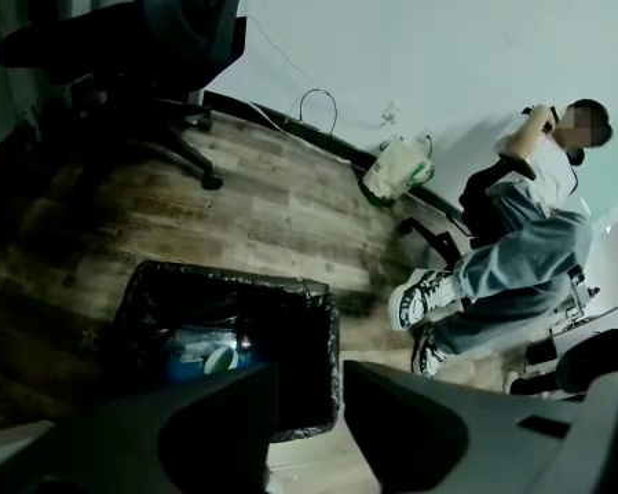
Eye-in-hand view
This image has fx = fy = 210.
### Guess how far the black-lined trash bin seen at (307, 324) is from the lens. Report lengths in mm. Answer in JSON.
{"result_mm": 311}

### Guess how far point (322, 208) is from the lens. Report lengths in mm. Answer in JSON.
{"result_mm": 859}

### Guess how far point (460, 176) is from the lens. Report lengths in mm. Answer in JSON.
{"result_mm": 1257}

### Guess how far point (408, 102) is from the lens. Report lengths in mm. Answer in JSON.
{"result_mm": 888}

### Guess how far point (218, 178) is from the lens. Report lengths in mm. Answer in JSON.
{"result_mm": 630}

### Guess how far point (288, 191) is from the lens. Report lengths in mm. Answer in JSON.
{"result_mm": 816}

